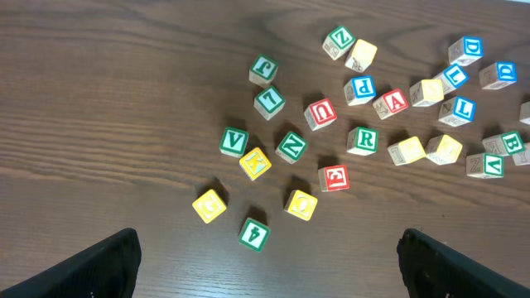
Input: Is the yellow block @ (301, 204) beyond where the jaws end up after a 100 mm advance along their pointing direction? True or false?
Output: True
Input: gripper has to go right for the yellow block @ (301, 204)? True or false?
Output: True
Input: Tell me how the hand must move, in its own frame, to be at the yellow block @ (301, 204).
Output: Right 43 mm, down 134 mm and forward 197 mm
